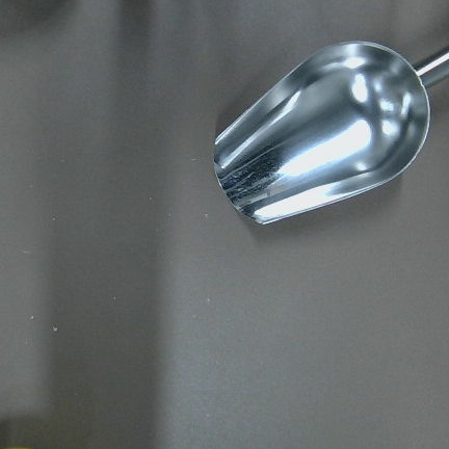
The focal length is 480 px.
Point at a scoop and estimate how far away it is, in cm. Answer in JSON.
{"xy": [327, 132], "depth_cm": 33.3}
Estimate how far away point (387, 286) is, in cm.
35.8
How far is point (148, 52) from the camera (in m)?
0.359
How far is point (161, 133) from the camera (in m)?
0.360
